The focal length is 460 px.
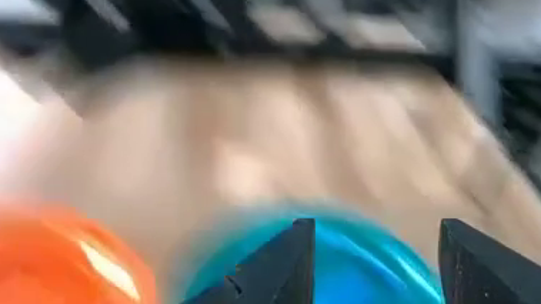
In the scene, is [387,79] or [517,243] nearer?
[517,243]

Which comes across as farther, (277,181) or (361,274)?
(277,181)

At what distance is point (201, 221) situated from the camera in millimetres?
399

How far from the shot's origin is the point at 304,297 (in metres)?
0.087

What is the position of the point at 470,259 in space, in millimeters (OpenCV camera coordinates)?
(36, 20, 79)

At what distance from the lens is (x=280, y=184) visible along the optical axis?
447 mm

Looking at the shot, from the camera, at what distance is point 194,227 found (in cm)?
39.4

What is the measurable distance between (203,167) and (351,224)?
7.62 inches

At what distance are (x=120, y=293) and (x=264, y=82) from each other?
15.62 inches

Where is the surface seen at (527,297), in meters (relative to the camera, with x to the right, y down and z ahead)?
(0.038, 0.021, 0.063)

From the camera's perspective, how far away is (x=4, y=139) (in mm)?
478

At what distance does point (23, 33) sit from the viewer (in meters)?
0.637

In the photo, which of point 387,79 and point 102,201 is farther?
point 387,79

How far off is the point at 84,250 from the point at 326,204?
21.1 cm

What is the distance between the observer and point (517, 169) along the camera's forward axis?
1.620 feet

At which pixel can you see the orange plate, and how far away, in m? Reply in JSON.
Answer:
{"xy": [10, 271], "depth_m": 0.287}

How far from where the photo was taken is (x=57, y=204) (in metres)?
0.408

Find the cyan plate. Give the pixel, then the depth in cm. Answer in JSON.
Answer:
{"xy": [373, 291], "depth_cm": 28.4}

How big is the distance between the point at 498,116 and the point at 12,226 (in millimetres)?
552
